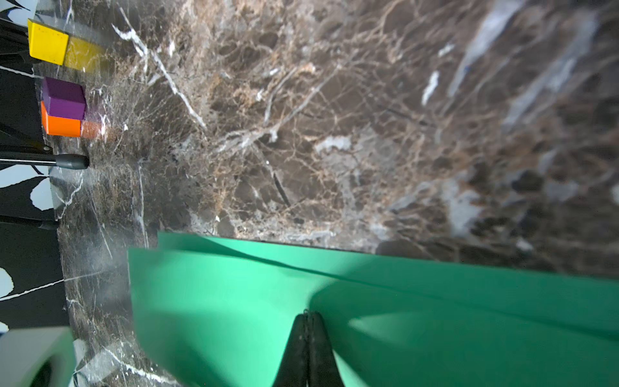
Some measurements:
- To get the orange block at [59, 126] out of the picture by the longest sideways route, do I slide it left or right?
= right
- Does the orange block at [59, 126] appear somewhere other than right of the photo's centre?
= yes
